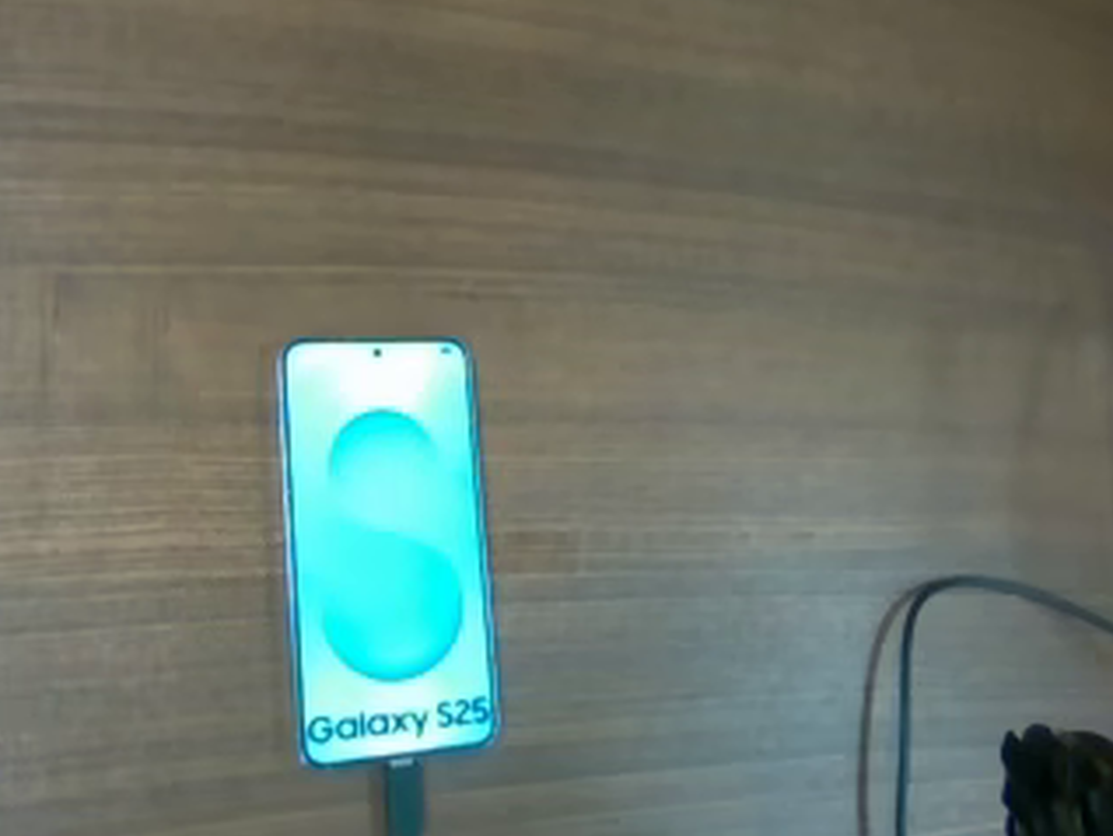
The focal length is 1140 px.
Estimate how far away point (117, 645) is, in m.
0.36
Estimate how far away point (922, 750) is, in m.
0.47
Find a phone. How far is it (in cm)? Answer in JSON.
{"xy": [393, 673], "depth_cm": 38.8}
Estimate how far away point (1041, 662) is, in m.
0.50
